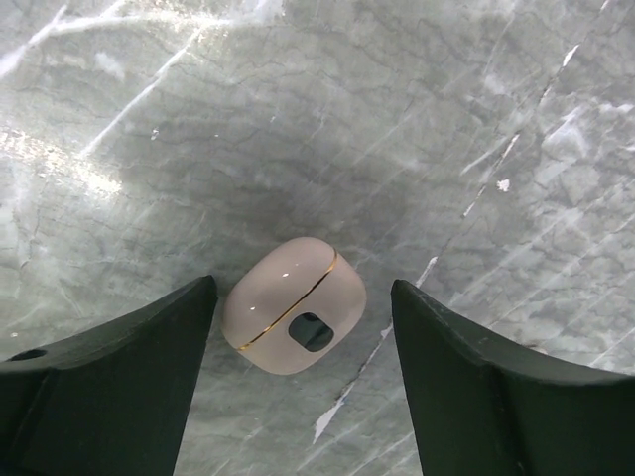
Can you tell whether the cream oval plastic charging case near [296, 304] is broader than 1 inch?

Yes

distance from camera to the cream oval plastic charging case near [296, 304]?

0.139 metres

